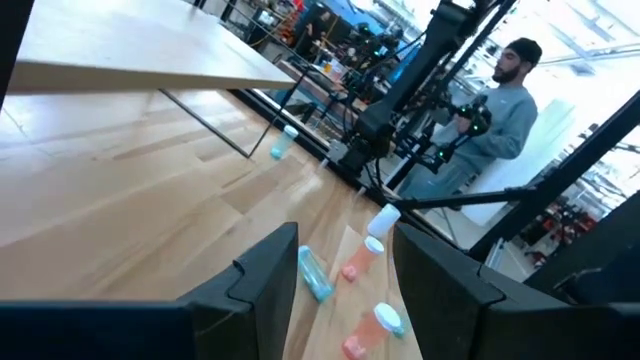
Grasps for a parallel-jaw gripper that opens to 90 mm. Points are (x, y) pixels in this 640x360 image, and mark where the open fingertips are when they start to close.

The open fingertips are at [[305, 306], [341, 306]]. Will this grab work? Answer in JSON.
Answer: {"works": false, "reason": "misses"}

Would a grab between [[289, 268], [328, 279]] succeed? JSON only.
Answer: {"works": true}

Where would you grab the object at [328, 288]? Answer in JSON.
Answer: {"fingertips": [[289, 248], [333, 310]]}

